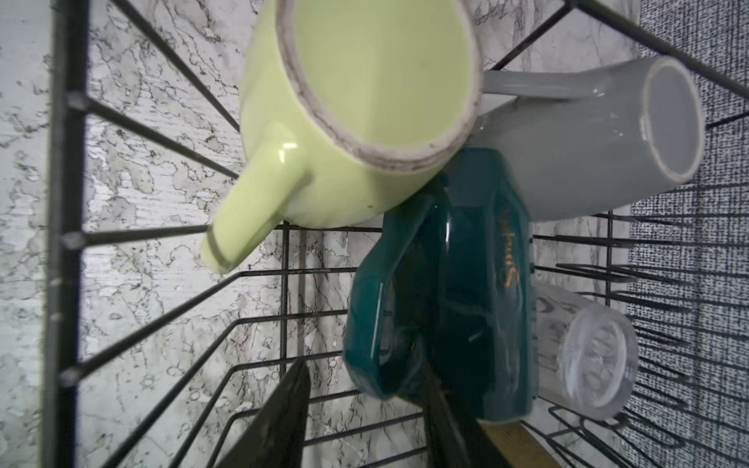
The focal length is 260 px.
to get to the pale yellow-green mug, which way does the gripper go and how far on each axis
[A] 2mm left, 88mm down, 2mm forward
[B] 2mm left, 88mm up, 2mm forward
[B] 2mm left, 88mm up, 2mm forward
